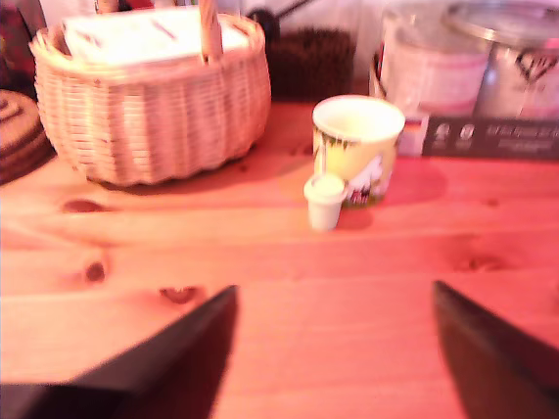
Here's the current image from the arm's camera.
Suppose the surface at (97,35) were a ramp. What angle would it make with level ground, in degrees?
9 degrees.
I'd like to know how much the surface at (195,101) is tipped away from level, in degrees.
89 degrees.
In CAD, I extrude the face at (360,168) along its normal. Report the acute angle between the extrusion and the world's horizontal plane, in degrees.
5 degrees.
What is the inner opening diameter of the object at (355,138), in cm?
7.6 centimeters.
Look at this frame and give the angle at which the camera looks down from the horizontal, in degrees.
38 degrees.
